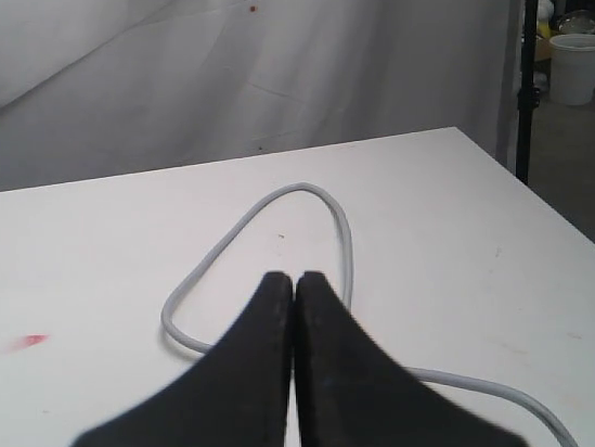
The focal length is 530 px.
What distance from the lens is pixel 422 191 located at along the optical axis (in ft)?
1.887

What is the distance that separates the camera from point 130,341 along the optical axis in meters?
0.409

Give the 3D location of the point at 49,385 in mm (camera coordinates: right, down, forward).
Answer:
(-172, 112, 378)

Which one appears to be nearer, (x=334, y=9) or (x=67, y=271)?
(x=67, y=271)

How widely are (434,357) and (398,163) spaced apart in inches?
12.00

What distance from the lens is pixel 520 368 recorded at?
369 millimetres

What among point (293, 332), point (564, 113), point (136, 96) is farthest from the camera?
point (564, 113)

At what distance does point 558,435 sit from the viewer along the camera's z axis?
32.3 centimetres

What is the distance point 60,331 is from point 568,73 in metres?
2.921

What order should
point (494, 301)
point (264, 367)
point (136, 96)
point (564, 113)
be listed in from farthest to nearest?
point (564, 113) → point (136, 96) → point (494, 301) → point (264, 367)

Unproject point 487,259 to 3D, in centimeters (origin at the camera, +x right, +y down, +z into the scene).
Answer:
(16.3, 3.1, 46.9)

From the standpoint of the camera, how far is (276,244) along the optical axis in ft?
1.661

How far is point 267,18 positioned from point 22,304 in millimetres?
611

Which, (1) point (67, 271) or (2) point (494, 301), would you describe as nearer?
(2) point (494, 301)

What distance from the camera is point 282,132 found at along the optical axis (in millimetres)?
974

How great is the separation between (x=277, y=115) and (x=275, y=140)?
0.048 meters

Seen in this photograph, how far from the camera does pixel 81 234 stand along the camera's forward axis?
0.540 meters

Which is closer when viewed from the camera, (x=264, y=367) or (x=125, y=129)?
(x=264, y=367)

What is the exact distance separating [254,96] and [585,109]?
2329mm

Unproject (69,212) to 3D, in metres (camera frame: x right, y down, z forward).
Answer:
(-0.248, -0.013, 0.581)

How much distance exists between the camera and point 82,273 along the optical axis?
19.04 inches

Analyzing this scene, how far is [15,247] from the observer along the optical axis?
52.6 cm

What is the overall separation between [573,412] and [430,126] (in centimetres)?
77.2
